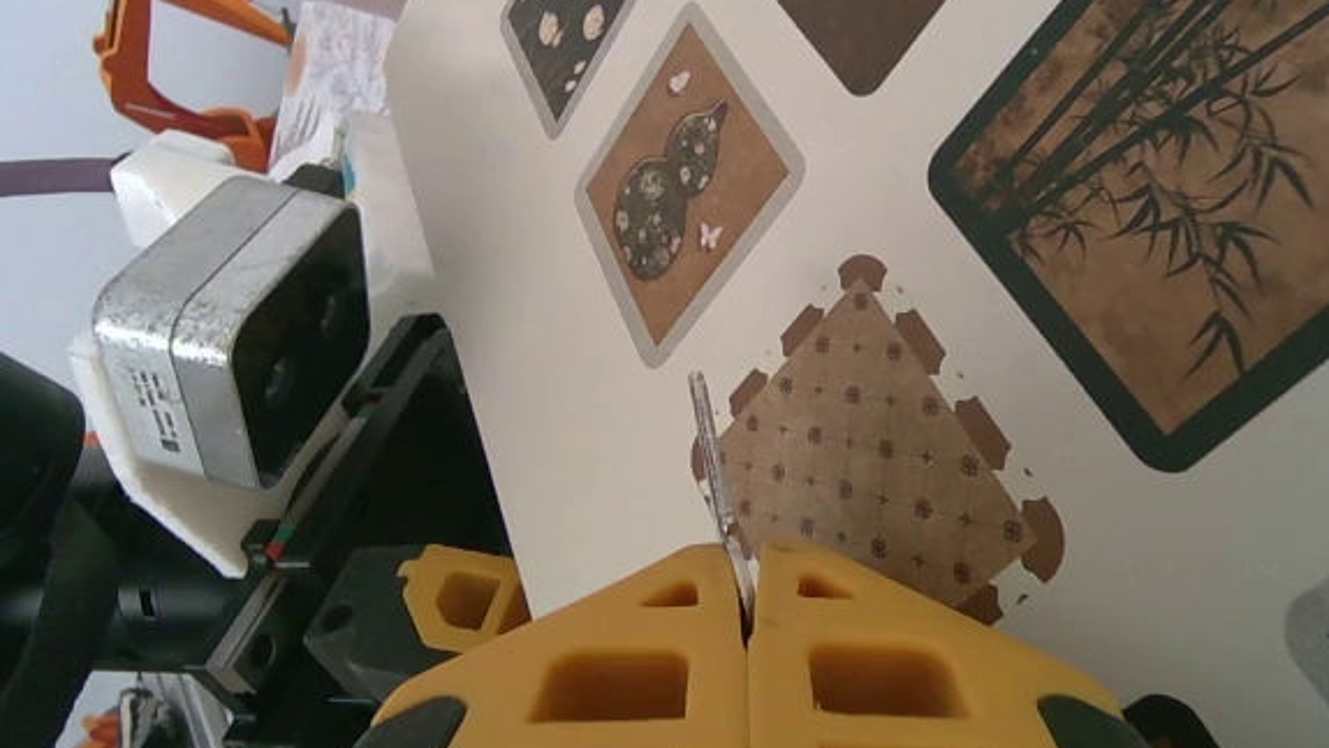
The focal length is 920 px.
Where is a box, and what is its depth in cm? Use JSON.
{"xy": [214, 323], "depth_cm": 13.8}
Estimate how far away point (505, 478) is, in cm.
15.9
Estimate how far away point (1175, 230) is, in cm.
7.6
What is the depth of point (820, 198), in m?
0.11
